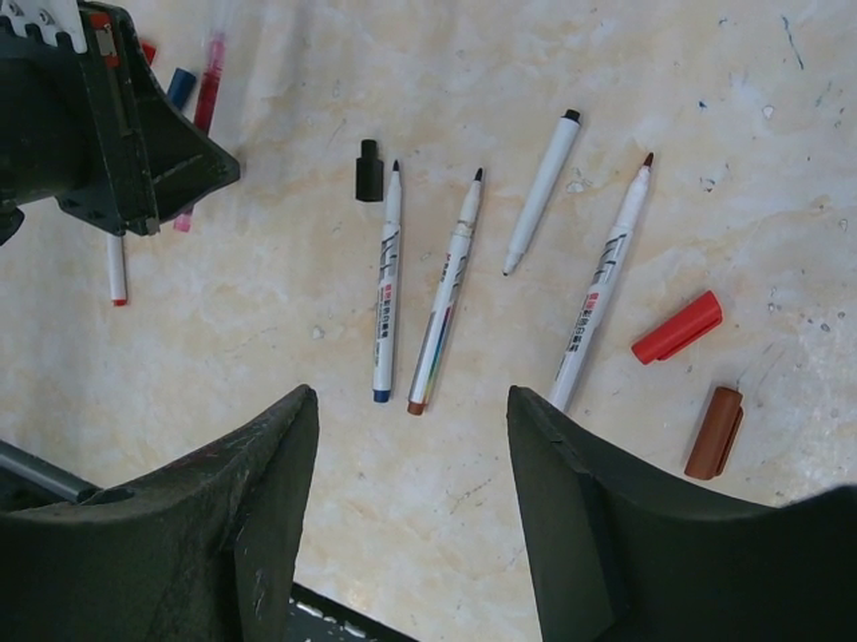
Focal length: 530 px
Prompt: To carry something from the small red cap near (700, 317) over to the blue cap near (182, 83), which direction in the camera image does the arm travel, right or left?
Response: left

Prompt: If a wipe transition reveals the image starting from the left edge, is the gripper revealed after or before the small red cap near (700, 317)?
Response: before

Prompt: If you nudge a selection box from the blue cap near (182, 83) to the black cap near (370, 166) on this image using arrow keys, do you press left or right?
Response: right

Prompt: Moving at the same steady speed straight from the camera, which could the gripper reach last, the small red cap near (700, 317) or the blue cap near (182, 83)?
Response: the blue cap

Prompt: Suppose the small red cap near (700, 317) were placed in the blue cap near (182, 83)'s spot. Would it appear smaller in the camera image than it does now?
Response: yes

